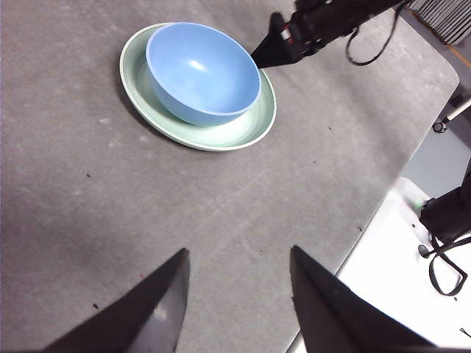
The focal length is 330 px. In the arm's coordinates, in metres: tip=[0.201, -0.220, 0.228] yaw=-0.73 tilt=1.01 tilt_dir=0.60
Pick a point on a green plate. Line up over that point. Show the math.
Green plate: at (246, 130)
Going straight down, the gripper lands at: (157, 346)
Offset right in the image: about 0.079 m
Offset up in the image: about 0.258 m
Image right, in the arm's axes = (cos(yaw), sin(yaw)) = (cos(-0.73), sin(-0.73)) = (0.745, -0.667)
Image up, in the arm's axes = (-sin(yaw), cos(yaw)) = (0.667, 0.745)
Move = offset right * image right + offset up * image up = 0.079 * (0.745, -0.667) + 0.258 * (0.667, 0.745) = (0.231, 0.140) m
New position = tip + move = (0.201, -0.220) + (0.231, 0.140) = (0.432, -0.080) m
Length of the move = sqrt(0.231^2 + 0.140^2) = 0.270 m
Lined up before the move (within 0.02 m)? 0.270 >= 0.02, so no
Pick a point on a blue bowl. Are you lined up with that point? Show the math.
Blue bowl: at (207, 81)
Going straight down, the gripper lands at: (157, 346)
Offset right in the image: about 0.020 m
Offset up in the image: about 0.323 m
Image right, in the arm's axes = (cos(yaw), sin(yaw)) = (cos(-0.73), sin(-0.73)) = (0.745, -0.667)
Image up, in the arm's axes = (-sin(yaw), cos(yaw)) = (0.667, 0.745)
Move = offset right * image right + offset up * image up = 0.020 * (0.745, -0.667) + 0.323 * (0.667, 0.745) = (0.230, 0.227) m
New position = tip + move = (0.201, -0.220) + (0.230, 0.227) = (0.431, 0.007) m
Length of the move = sqrt(0.230^2 + 0.227^2) = 0.323 m
Lined up (within 0.02 m)? 0.323 >= 0.02, so no
